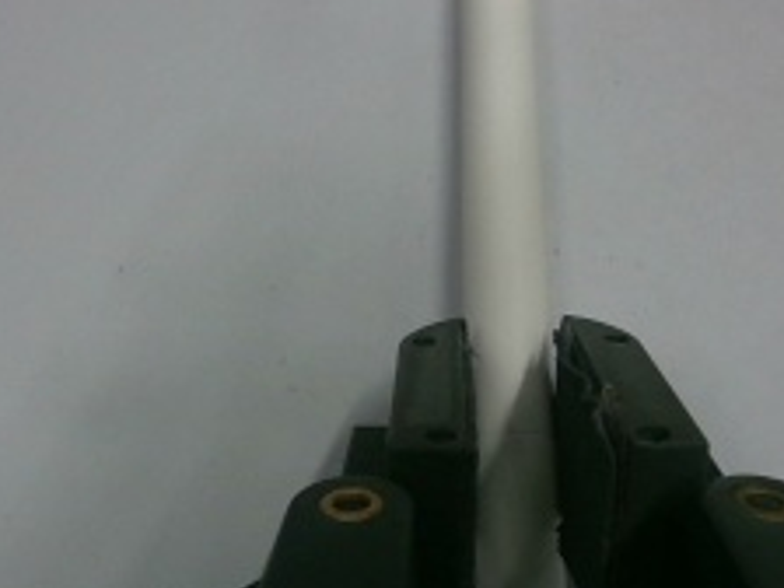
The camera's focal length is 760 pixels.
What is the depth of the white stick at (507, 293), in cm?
10.0
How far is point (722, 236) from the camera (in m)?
0.122
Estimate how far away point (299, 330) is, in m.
0.119
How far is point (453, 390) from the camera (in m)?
0.083
